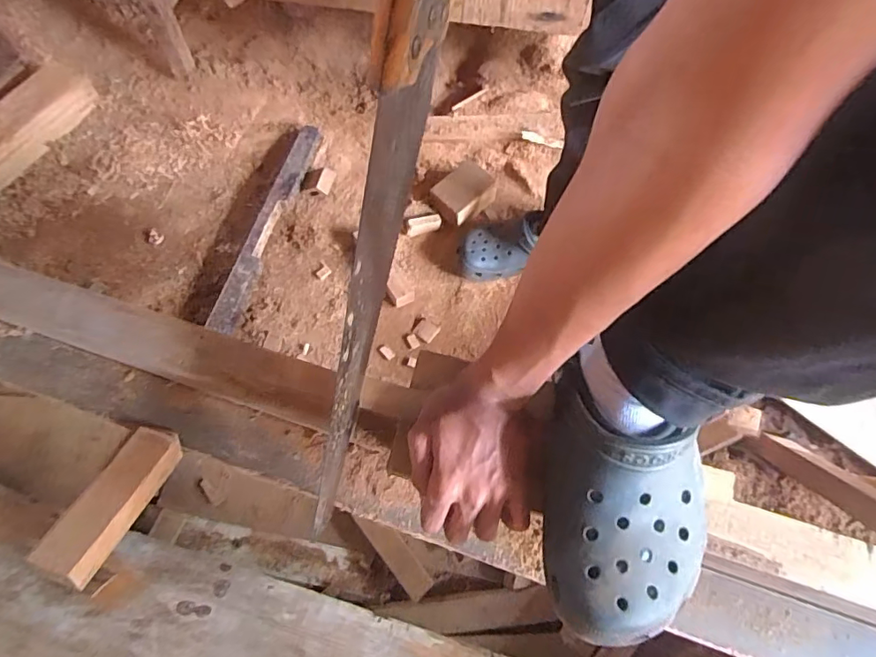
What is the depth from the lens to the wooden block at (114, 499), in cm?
52.9
